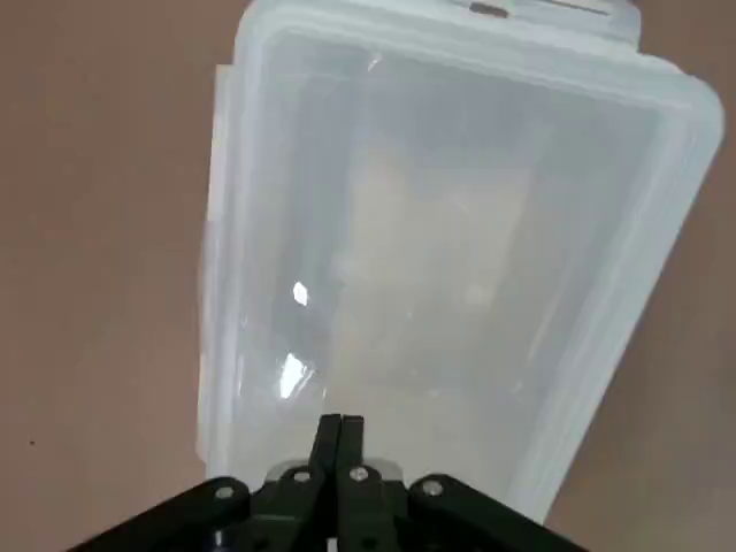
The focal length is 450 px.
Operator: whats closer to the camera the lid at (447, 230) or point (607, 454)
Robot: the lid at (447, 230)
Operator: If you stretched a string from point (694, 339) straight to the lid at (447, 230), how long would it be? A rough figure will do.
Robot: 19 cm
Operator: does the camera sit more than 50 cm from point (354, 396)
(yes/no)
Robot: no
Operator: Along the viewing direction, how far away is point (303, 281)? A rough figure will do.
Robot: 29 cm
